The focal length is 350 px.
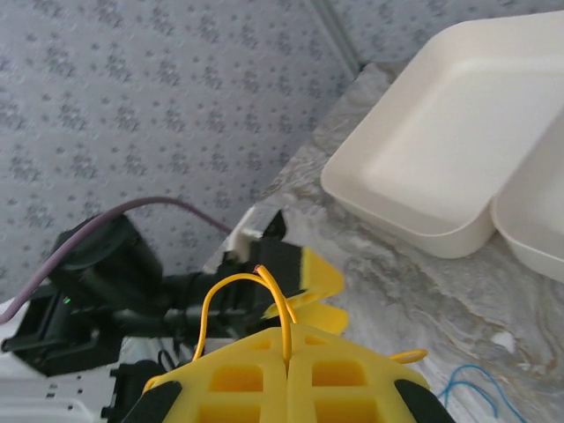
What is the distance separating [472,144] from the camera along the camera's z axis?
1.639 feet

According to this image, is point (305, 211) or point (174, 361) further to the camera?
point (305, 211)

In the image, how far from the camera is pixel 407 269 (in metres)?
0.455

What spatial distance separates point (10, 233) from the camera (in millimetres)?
585

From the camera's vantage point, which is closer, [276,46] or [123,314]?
[123,314]

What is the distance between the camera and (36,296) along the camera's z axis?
11.55 inches

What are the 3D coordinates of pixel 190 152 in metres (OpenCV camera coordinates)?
(-0.191, -0.124, 0.712)

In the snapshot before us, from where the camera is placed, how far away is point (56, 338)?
0.266 m

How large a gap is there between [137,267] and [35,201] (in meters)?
0.466

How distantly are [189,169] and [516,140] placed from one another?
57.5 cm

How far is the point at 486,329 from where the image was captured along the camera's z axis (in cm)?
36.3

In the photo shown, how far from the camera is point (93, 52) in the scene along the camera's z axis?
1.874 feet

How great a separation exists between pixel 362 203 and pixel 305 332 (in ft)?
1.600

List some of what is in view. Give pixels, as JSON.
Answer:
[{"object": "orange cable", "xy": [225, 282]}]

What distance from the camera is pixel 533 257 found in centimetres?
32.5

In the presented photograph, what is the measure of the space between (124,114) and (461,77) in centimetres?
60.1

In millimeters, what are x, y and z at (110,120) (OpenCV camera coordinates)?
(-310, -165, 614)

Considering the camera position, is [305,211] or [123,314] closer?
[123,314]
